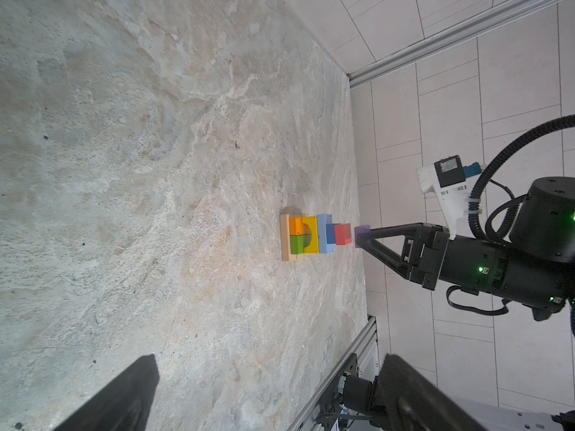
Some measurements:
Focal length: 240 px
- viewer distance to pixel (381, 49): 725 millimetres
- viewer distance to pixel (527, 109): 648 millimetres
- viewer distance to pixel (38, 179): 166 millimetres
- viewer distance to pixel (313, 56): 583 millimetres
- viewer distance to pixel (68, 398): 165 millimetres
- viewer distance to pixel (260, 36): 415 millimetres
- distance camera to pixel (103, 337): 188 millimetres
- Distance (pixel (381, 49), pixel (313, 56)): 261 millimetres
